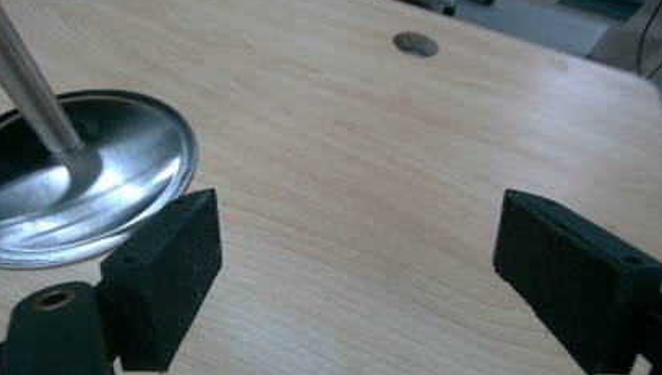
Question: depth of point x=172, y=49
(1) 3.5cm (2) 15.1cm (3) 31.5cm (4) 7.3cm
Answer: 3

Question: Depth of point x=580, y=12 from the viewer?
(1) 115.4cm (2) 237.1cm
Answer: 1

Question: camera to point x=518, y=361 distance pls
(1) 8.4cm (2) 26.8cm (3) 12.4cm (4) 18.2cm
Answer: 4

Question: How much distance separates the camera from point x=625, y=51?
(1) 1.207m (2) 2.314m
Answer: 1

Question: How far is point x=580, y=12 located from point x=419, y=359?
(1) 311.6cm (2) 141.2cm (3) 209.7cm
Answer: 2

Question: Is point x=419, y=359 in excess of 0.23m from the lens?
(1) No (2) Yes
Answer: 1

